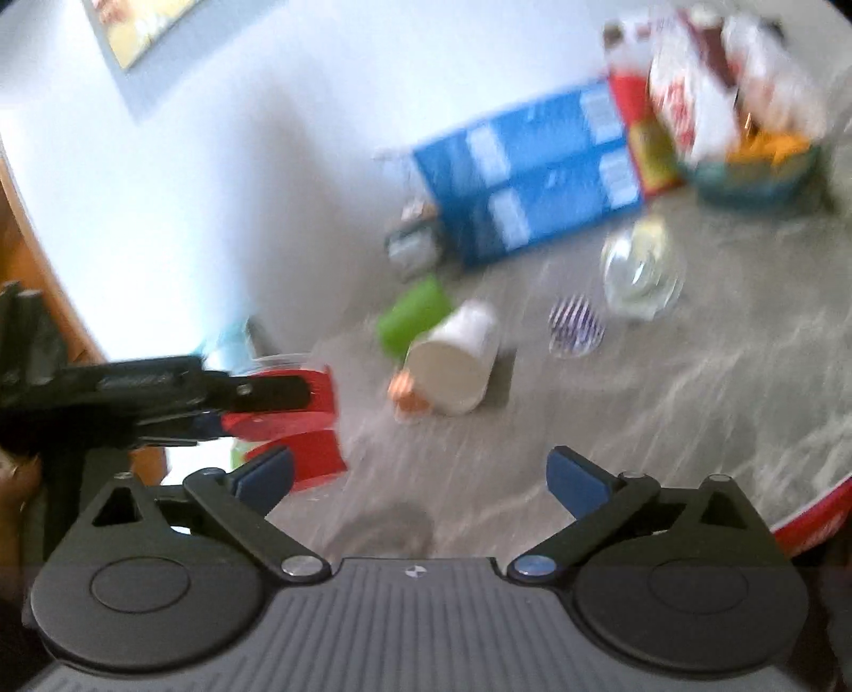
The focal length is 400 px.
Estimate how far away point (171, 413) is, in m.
0.147
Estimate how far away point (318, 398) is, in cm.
20.1
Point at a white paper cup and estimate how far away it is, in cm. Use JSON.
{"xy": [451, 361], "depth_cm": 30.7}
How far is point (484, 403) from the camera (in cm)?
32.2
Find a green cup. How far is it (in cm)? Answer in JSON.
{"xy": [424, 306], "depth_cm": 39.9}
